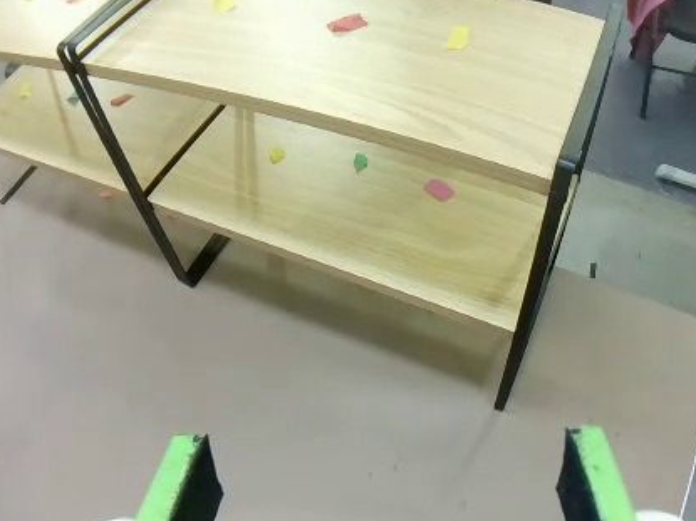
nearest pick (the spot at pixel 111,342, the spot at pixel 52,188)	the spot at pixel 111,342
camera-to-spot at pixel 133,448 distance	615 millimeters
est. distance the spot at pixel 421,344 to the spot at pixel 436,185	183 millimeters
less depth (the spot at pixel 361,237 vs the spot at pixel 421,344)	the spot at pixel 361,237
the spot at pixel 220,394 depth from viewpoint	645 millimeters
